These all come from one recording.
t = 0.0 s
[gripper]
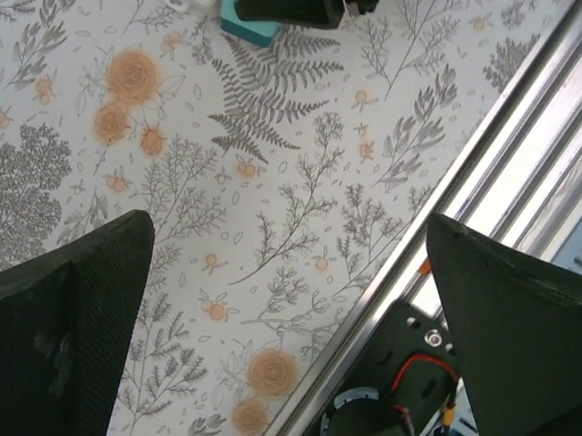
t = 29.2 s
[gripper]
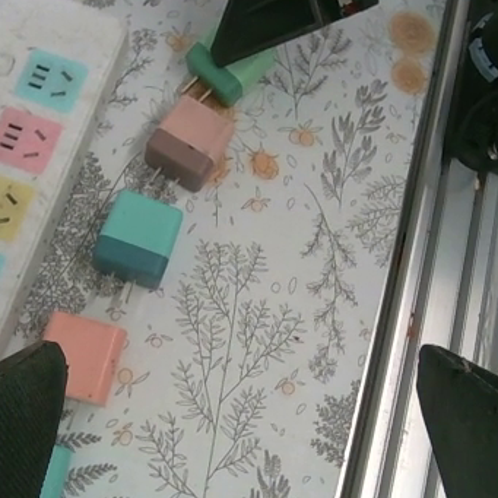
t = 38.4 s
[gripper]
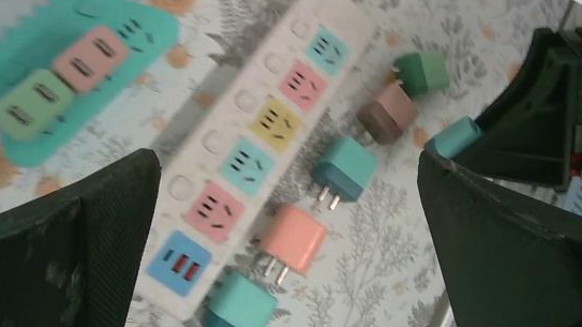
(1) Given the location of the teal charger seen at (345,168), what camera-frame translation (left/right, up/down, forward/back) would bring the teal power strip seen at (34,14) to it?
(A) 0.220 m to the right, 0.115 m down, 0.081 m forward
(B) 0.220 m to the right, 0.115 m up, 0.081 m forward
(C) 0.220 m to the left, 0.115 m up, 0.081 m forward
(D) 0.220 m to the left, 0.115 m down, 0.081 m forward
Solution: A
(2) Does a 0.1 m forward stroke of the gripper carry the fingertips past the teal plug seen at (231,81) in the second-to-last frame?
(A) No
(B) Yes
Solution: A
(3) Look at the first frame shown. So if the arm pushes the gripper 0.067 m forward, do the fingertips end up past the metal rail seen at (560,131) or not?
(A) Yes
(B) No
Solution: B
